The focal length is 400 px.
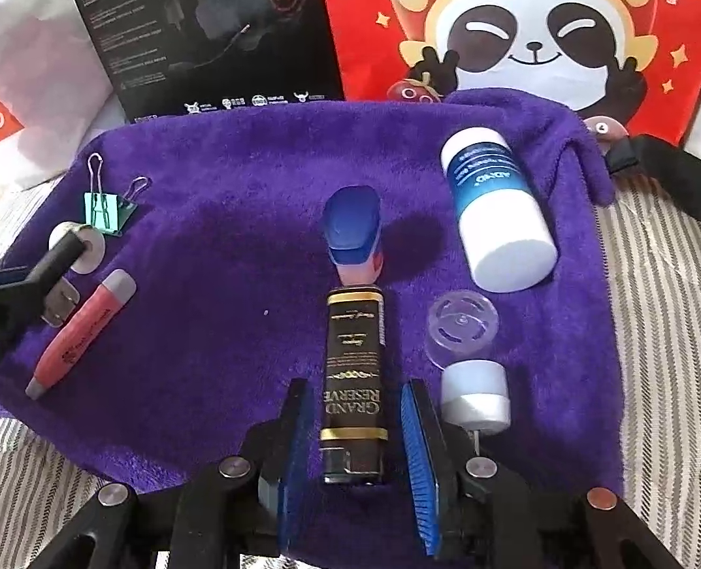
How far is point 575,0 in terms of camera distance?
0.461ft

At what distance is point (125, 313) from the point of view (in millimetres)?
190

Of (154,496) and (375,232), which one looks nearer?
(154,496)

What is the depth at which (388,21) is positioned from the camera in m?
0.185

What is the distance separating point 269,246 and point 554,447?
0.156m

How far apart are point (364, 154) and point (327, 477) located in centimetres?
16.8

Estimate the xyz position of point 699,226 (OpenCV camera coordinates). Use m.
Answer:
(0.208, -0.035, 0.170)

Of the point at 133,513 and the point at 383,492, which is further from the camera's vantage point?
the point at 383,492

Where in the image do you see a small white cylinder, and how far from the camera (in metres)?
[475, 393], 0.119 metres

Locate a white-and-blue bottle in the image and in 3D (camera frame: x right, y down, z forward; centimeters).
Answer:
[496, 217], at (5.5, -2.6, 14.4)

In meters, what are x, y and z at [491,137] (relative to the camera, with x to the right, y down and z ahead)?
(0.066, -0.070, 0.173)

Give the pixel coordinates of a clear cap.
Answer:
(462, 328)

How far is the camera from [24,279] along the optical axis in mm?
144

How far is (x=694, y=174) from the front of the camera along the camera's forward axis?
164mm

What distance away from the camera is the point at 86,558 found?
4.9 cm

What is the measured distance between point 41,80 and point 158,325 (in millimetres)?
258

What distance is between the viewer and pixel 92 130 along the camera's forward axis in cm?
30.2

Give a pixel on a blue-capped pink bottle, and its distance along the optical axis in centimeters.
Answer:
(353,236), 15.0 centimeters

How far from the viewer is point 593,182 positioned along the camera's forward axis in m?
0.176

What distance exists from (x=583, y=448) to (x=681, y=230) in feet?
0.528

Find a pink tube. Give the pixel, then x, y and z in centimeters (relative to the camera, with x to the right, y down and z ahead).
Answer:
(82, 332), at (-13.9, 2.4, 17.3)

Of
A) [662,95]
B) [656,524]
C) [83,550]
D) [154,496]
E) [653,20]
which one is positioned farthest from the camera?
[662,95]
